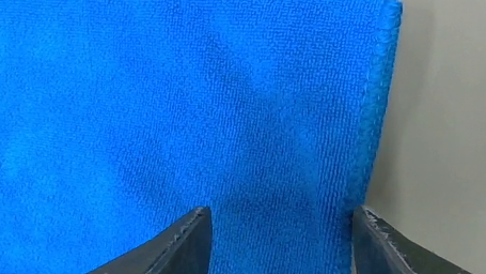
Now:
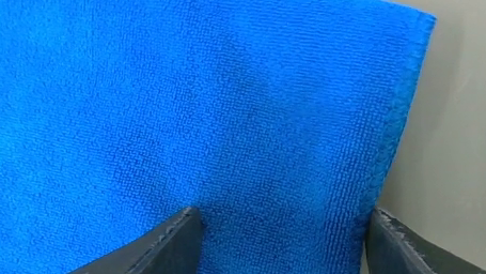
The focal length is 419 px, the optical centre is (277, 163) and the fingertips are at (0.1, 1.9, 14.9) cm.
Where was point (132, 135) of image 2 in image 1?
[133, 136]
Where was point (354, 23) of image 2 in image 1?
[323, 15]
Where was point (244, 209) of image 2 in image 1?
[240, 196]
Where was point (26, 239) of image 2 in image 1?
[44, 238]
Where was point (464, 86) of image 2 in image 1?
[439, 63]
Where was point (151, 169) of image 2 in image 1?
[150, 166]
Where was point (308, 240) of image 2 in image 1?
[303, 220]
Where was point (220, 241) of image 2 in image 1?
[221, 229]
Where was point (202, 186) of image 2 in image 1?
[199, 177]
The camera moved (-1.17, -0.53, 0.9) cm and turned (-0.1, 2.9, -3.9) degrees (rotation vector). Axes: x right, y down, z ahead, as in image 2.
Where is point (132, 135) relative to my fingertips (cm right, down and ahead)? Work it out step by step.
Match in image 1: (133, 136)
Lens distortion: small
Without the rotation = (133, 136) rotated by (0.1, -2.9, 3.9) degrees = (111, 124)
Parallax in x = 111 − 132 = -21 px
Pixels from centre = 111 − 277 = -166 px
Depth = (focal length × move right − pixels from centre × move ahead) ÷ parallax = (419 × (-1.17) − (-166) × 0.9) ÷ (-21) = (-490.23 − (-149.4)) ÷ (-21) = -340.83 ÷ (-21) = 16.2 cm
Right of the camera = (x − centre x) × depth ÷ focal length = (132 − 277) × 16.2 ÷ 419 = -5.6 cm
Down from the camera = (y − centre y) × depth ÷ focal length = (135 − 163) × 16.2 ÷ 419 = -1.1 cm
From the fingertips = (right, down, depth) − fingertips = (-5.6, -1.1, 16.2) − (0.1, 1.9, 14.9) = (-5.7, -3.0, 1.3) cm
Between the fingers? no
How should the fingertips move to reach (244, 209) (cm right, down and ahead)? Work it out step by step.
Match in image 1: (240, 196)
Lens distortion: small
Without the rotation = (240, 196) rotated by (0.1, -2.9, 3.9) degrees = (216, 192)
Parallax in x = 216 − 244 = -28 px
Pixels from centre = 216 − 277 = -61 px
Depth = (focal length × move right − pixels from centre × move ahead) ÷ parallax = (419 × (-1.17) − (-61) × 0.9) ÷ (-28) = (-490.23 − (-54.9)) ÷ (-28) = -435.33 ÷ (-28) = 15.5 cm
Right of the camera = (x − centre x) × depth ÷ focal length = (244 − 277) × 15.5 ÷ 419 = -1.2 cm
Down from the camera = (y − centre y) × depth ÷ focal length = (209 − 163) × 15.5 ÷ 419 = 1.7 cm
From the fingertips = (right, down, depth) − fingertips = (-1.2, 1.7, 15.5) − (0.1, 1.9, 14.9) = (-1.3, -0.2, 0.6) cm
Between the fingers? maybe
